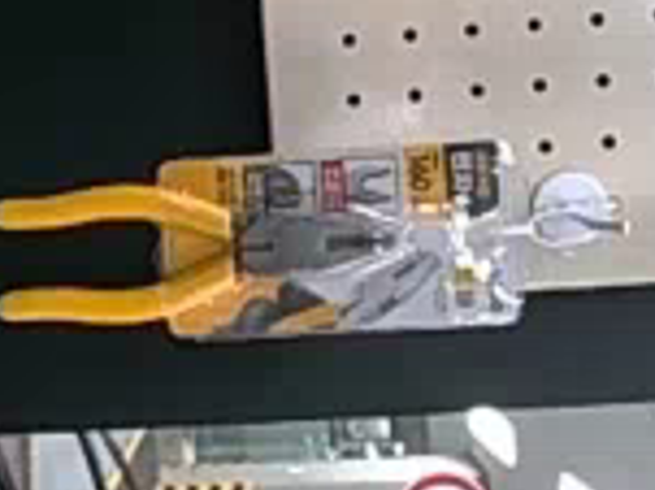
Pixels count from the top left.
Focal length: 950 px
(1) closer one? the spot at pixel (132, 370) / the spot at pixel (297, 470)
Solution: The spot at pixel (132, 370).
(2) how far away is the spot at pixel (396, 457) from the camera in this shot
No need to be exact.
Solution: 373 centimeters.
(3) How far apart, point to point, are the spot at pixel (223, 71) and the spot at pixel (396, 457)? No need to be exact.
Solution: 338 centimeters.
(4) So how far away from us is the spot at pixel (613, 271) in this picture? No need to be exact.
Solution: 47 centimeters.
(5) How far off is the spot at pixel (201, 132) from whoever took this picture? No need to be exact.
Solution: 49 centimeters.
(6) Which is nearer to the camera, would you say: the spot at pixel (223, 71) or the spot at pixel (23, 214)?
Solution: The spot at pixel (23, 214).
